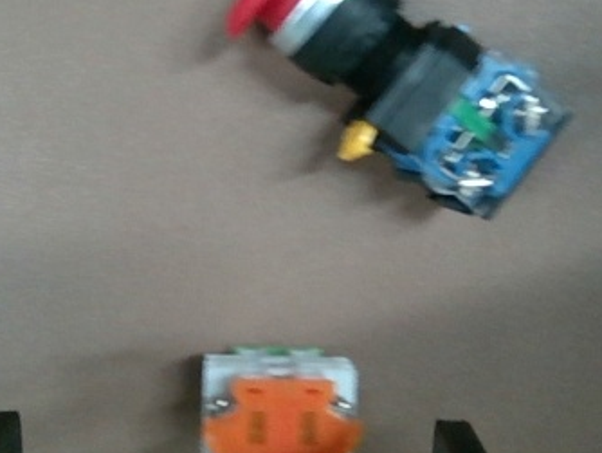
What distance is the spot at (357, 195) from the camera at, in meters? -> 0.188 metres
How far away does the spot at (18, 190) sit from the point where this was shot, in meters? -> 0.178 metres
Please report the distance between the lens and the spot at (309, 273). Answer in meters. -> 0.188 metres
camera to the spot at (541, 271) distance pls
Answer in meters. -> 0.196 metres
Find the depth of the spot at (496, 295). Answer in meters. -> 0.195 metres
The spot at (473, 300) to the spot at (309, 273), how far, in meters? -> 0.046 metres
